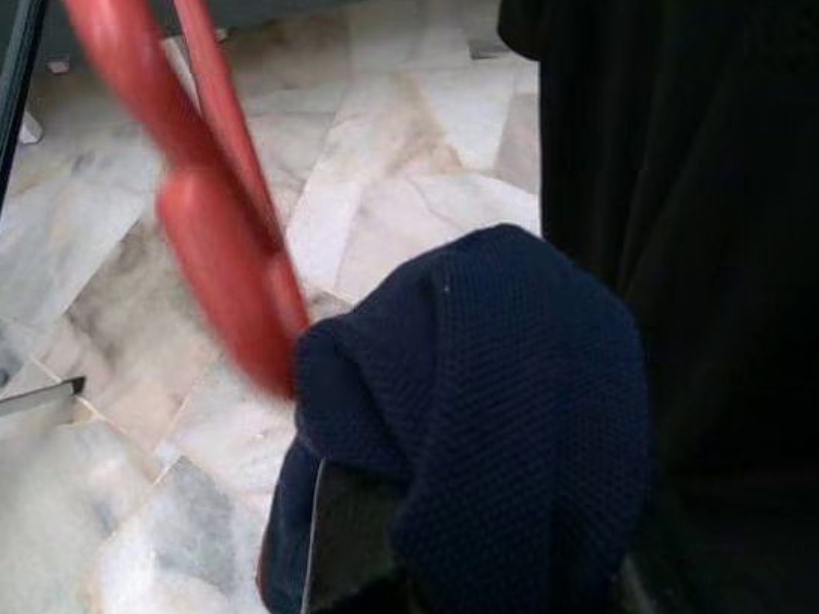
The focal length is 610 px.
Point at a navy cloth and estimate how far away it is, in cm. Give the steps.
Location: (484, 384)
Edges: (298, 405), (649, 473)
Size in pixels = √((649 - 298)² + (473 - 405)²) = 358 px
True size ≈ 3.6 cm
Distance from the camera = focal length × true size / size in pixels = 610 × 3.6 / 358 = 6.1 cm
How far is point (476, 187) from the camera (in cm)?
97.1
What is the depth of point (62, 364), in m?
0.979
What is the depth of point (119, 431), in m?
0.897
